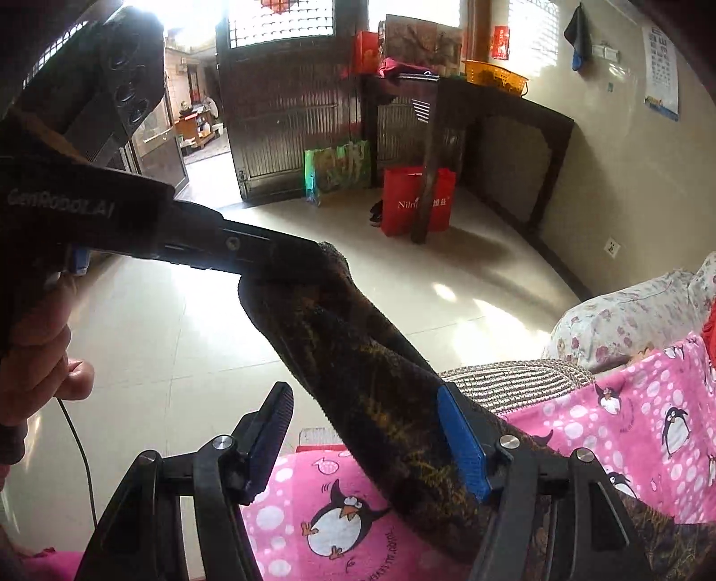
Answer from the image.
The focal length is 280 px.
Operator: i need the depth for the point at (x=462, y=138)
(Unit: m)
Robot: 1.630 m
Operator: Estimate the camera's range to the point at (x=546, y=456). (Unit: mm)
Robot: 63 mm
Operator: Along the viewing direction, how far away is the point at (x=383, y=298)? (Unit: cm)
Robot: 103.0 cm
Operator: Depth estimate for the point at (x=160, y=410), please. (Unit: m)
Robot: 0.703 m
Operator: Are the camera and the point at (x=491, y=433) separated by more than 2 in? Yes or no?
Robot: Yes
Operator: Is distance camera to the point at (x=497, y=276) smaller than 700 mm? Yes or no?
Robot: No
